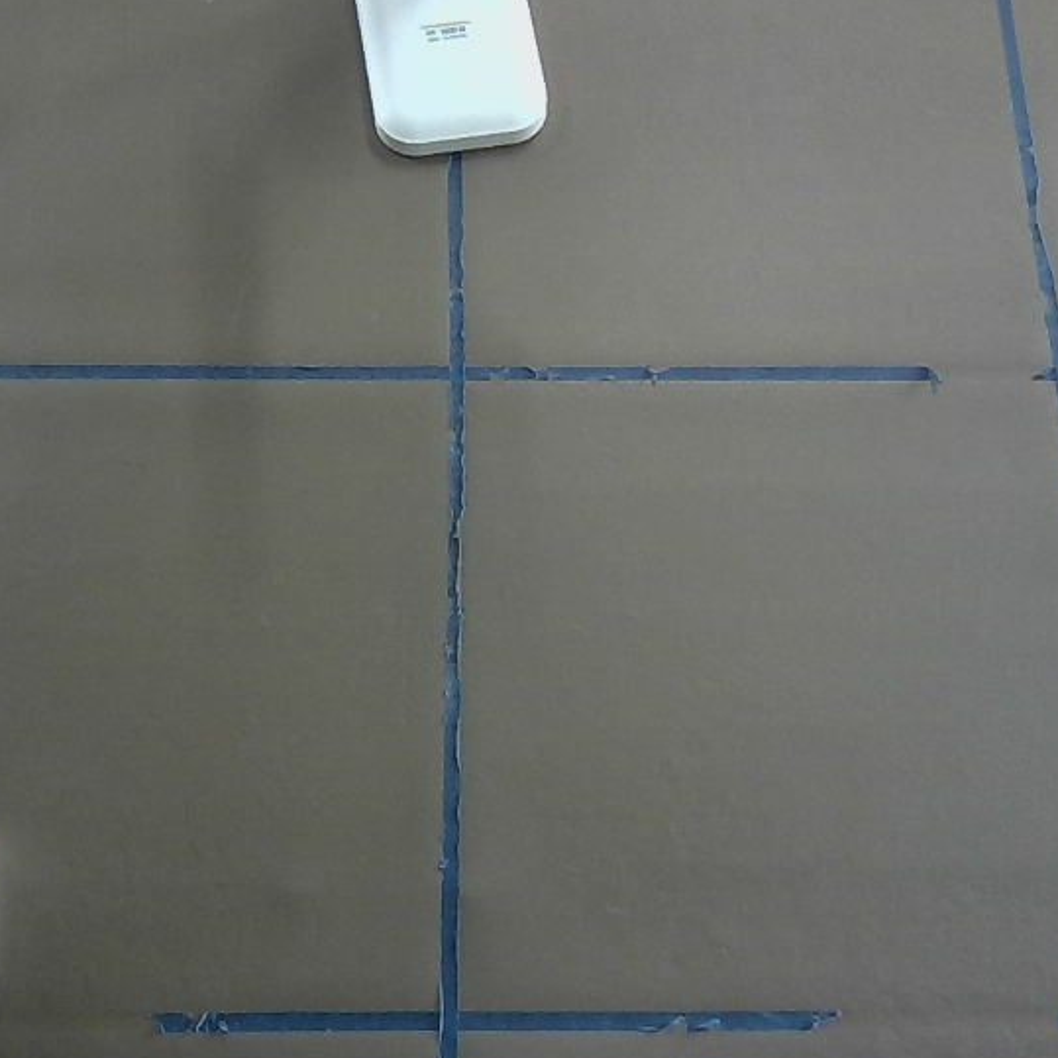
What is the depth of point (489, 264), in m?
0.930
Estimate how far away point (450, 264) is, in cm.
93.2
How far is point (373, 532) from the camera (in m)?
0.859
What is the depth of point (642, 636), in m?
0.836
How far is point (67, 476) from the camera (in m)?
0.869
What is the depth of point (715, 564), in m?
0.854
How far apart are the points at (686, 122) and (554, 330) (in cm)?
19.7
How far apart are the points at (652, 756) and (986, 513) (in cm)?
26.9
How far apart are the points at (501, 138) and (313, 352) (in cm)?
20.5
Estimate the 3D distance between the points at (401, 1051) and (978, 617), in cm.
43.4
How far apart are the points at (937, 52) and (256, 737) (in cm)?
68.9
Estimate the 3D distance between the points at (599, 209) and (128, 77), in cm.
35.4
